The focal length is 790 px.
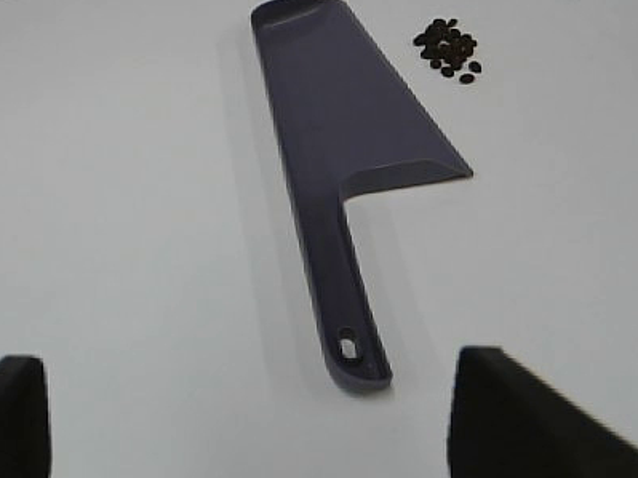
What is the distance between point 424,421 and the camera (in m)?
0.403

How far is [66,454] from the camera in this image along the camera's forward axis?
0.392 metres

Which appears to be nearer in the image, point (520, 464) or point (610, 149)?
point (520, 464)

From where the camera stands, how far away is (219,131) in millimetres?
534

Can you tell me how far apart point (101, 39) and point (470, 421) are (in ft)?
1.802

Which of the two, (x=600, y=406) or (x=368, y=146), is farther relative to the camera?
(x=368, y=146)

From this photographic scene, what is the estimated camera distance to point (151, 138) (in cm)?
53.1

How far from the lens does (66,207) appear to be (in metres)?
0.493

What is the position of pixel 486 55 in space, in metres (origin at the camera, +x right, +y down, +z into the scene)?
(0.121, -0.133, 0.581)

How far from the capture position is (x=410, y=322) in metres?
0.439

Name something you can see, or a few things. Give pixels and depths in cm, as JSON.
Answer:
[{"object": "dustpan", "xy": [352, 147], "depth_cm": 51.4}]

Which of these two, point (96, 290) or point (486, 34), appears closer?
point (96, 290)

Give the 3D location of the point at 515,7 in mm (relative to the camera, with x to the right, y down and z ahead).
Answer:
(150, -178, 616)

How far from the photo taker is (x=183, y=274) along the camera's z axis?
460mm

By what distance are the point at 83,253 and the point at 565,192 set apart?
0.295 meters

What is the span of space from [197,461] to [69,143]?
0.818 feet

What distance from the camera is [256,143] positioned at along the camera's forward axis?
527 mm

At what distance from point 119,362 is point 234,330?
6.5 cm
